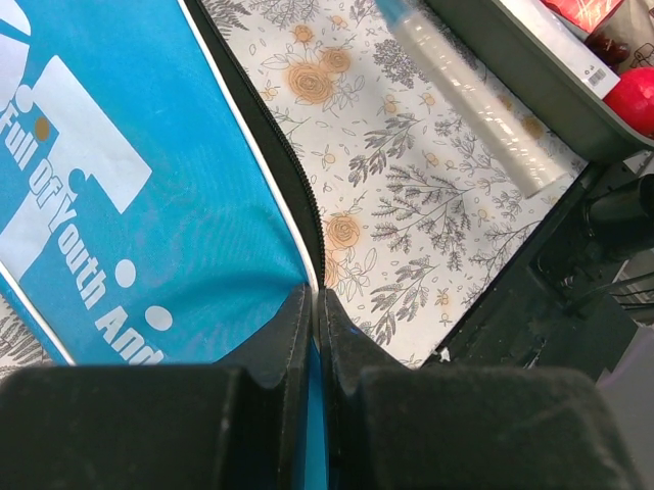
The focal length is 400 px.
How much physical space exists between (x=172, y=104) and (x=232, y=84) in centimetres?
2.5

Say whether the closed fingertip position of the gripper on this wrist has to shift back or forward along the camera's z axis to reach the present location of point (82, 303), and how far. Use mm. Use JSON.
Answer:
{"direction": "forward", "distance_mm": 22}

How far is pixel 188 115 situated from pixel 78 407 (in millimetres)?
141

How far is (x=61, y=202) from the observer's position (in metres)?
0.173

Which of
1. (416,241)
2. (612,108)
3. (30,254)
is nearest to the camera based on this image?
(30,254)

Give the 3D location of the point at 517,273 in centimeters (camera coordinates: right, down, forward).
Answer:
(17.6, 2.2, 35.4)

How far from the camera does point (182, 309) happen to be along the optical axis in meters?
0.152

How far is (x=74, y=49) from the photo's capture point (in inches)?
6.63

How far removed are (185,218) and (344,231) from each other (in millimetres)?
178

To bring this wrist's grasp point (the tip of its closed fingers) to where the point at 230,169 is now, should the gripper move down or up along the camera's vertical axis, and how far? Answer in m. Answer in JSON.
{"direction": "up", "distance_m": 0.047}

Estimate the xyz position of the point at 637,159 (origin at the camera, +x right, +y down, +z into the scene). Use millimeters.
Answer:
(367, -102, 456)

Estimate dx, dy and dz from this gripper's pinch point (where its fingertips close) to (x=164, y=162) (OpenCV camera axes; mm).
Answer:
(-59, -51, 6)

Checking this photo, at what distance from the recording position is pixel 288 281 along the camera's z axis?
140 mm

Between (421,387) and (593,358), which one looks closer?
(421,387)

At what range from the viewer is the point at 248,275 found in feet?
0.471

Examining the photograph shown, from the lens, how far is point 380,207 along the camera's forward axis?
13.05 inches

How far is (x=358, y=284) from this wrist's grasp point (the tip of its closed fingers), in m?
0.157

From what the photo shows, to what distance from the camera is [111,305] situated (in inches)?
6.47

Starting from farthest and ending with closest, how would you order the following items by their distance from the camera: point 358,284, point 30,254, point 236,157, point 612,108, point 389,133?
point 612,108 > point 389,133 > point 358,284 > point 30,254 > point 236,157

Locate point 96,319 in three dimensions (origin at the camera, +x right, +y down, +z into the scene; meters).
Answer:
(-0.094, 0.030, 0.168)

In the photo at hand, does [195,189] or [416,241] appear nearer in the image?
[195,189]

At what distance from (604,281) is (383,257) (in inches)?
8.88

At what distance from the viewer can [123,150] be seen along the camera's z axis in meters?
0.162

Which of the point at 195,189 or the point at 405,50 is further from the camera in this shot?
the point at 405,50

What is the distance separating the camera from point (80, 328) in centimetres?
17.3

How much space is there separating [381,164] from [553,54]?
0.198 meters

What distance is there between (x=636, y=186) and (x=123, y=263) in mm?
409
